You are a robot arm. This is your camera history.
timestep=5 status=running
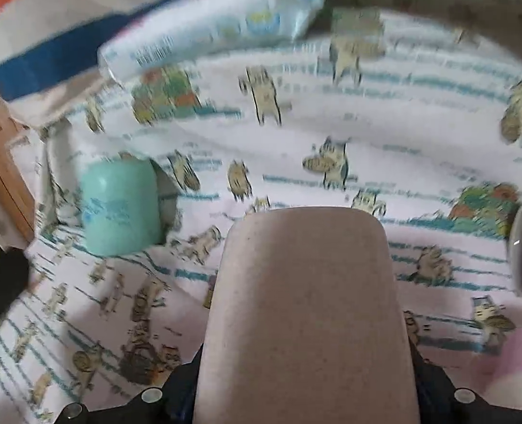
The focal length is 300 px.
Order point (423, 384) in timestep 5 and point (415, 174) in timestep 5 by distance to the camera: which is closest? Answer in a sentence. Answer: Point (423, 384) in timestep 5 is nearer.
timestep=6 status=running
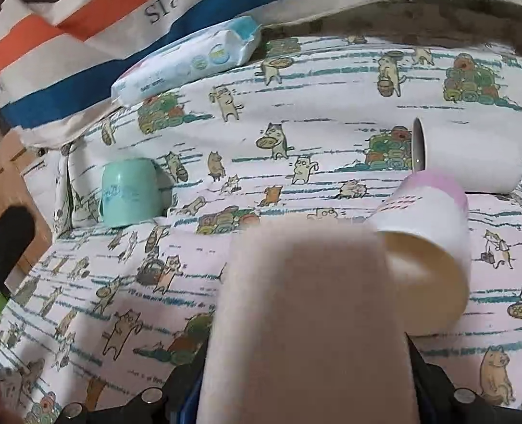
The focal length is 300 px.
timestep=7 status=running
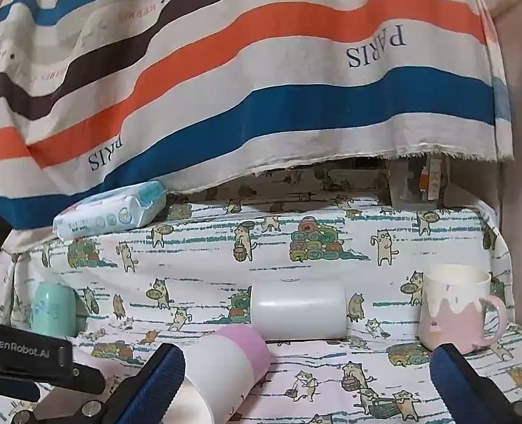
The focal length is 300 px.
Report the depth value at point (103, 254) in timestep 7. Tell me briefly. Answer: About 17.7 inches.
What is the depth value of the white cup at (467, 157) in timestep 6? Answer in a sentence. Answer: It's about 9.0 inches away.
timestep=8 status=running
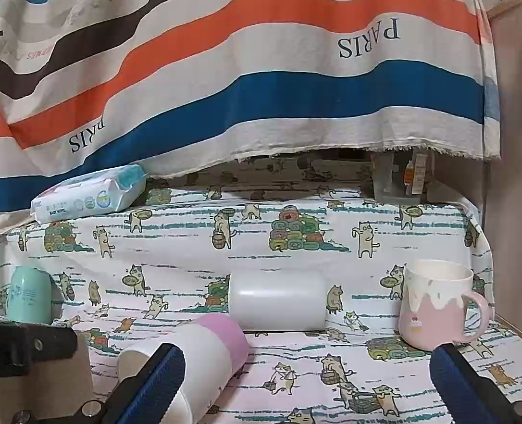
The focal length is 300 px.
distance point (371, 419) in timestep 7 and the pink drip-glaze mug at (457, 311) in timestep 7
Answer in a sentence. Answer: I'd say 5.8 inches.
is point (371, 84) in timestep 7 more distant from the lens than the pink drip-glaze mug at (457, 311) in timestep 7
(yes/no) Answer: yes
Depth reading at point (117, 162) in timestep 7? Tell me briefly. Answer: 20.9 inches.
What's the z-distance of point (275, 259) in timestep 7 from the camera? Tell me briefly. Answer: 16.3 inches, roughly.
